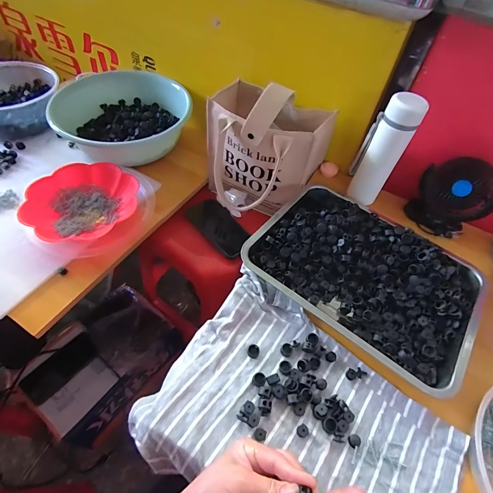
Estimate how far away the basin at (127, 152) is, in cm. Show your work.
Edge pixels: (45, 114), (190, 114)
Physical span ≈ 34.1 cm
Apparent span = 190 − 45 = 145 px
Focal length ≈ 300 px
Depth = focal length × physical span ÷ apparent span = 300 × 34.1 ÷ 145 = 70.6 cm
